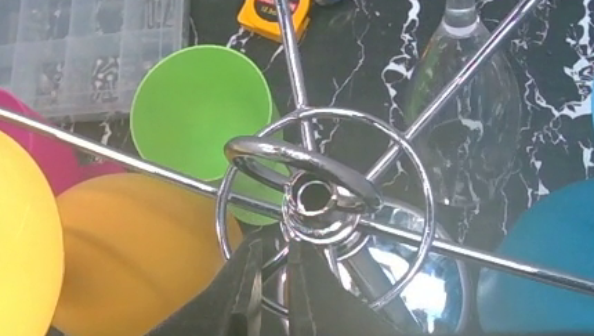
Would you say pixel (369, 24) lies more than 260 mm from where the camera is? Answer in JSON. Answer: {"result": true}
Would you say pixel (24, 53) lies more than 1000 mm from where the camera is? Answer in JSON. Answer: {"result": false}
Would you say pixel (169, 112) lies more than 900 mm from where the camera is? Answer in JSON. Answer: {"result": false}
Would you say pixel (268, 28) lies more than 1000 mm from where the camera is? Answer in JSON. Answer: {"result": false}
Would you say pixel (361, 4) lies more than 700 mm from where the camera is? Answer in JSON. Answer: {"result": false}
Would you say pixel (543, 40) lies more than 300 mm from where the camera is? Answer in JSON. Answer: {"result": true}
